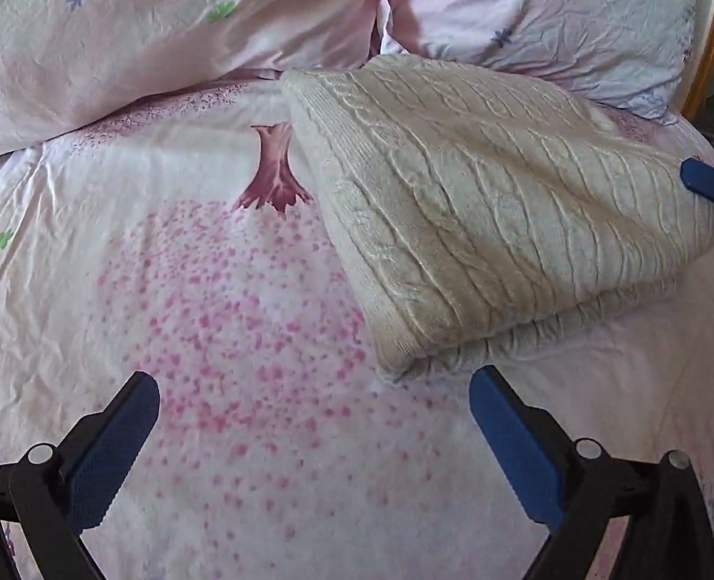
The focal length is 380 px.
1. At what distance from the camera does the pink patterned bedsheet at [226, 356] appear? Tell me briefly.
Close to 15.1 cm.
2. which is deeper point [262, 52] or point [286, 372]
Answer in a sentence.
Point [262, 52] is deeper.
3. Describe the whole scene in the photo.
A folded cream cable-knit item lies on a bed covered with a pale pink sheet printed with a tree and scattered pink spots. Pillows in light patterned cases rest at the top of the view. Two dark gripper fingers with blue pads reach in from the bottom, and another dark blue object pokes in at the right edge.
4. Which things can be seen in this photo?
A folded cream cable-knit item, a printed bedsheet, pillows, blue-padded gripper fingers and part of a dark blue object are in view.
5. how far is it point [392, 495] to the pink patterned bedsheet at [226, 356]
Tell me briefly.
roughly 8.8 cm
